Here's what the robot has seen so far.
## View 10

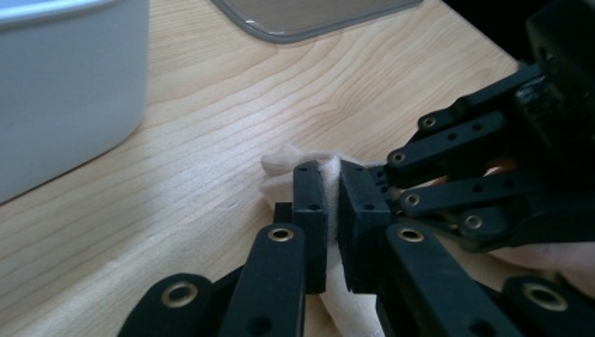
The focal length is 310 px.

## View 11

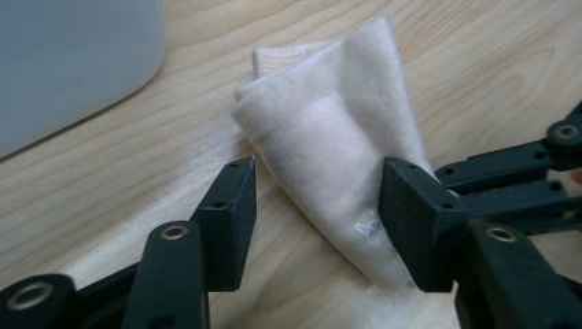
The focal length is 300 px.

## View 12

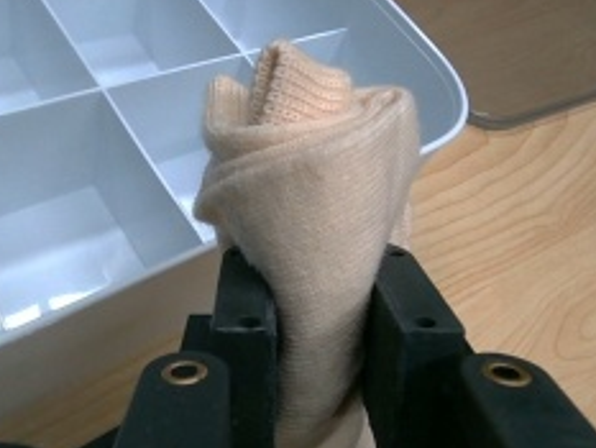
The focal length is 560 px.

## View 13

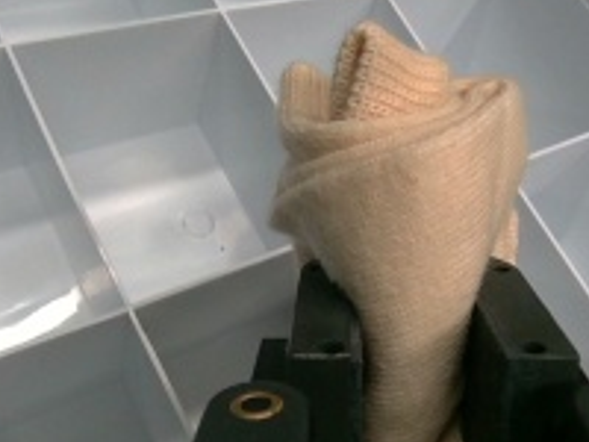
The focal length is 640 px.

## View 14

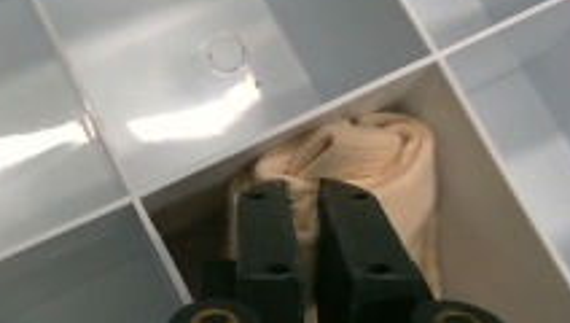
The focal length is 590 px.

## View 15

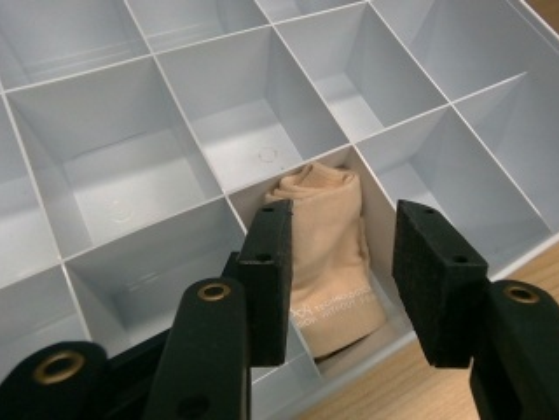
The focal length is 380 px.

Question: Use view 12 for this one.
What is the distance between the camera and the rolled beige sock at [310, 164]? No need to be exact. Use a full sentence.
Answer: The rolled beige sock at [310, 164] lies at roughly 8 centimeters from the camera.

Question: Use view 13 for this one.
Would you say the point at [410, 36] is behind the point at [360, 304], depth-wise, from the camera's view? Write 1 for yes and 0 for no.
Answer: 1

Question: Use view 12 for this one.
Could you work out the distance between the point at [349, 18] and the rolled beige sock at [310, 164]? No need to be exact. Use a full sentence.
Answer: The point at [349, 18] and the rolled beige sock at [310, 164] sit about 20 centimeters from each other.

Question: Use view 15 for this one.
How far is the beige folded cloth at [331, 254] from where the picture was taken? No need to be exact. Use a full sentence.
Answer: The beige folded cloth at [331, 254] appears at a camera distance of 16 centimeters.

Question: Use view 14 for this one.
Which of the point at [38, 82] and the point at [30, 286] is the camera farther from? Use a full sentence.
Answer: Between the point at [30, 286] and the point at [38, 82], the one that lies farther from the camera is the point at [38, 82].

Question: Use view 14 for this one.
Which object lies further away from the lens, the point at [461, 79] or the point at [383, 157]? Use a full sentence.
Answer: Of the point at [461, 79] and the point at [383, 157], the camera is farther from the point at [461, 79].

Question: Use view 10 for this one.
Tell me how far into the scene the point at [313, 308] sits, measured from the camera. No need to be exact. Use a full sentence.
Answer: The range from the camera to the point at [313, 308] is 14 centimeters.

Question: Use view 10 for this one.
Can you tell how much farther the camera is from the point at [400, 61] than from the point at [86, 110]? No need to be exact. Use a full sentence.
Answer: Along the optical axis, the point at [400, 61] lies beyond the point at [86, 110] by 18 centimeters.

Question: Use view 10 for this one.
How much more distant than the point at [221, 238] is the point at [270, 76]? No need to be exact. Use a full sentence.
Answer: From the viewpoint, the point at [270, 76] is farther than the point at [221, 238] by approximately 7 centimeters.

